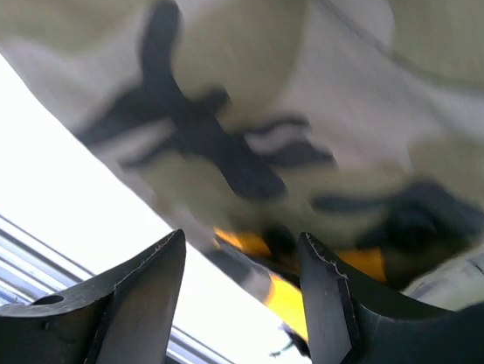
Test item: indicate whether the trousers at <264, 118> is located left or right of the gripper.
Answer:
Right for the trousers at <264, 118>.
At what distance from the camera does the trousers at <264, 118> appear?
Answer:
Around 16.4 centimeters.
